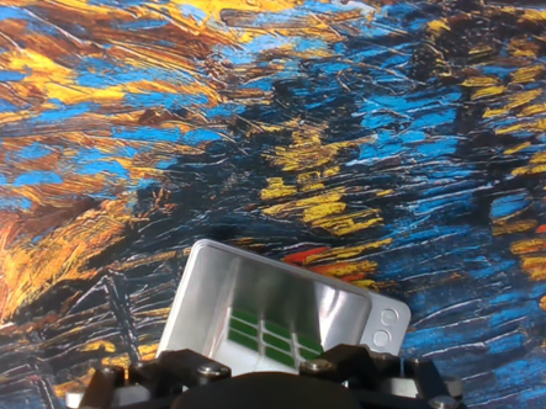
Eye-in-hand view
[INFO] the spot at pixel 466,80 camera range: 30.9 cm.
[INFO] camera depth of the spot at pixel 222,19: 30.1 cm.
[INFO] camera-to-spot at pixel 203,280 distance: 30.1 cm.
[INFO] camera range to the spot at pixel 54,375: 31.2 cm.
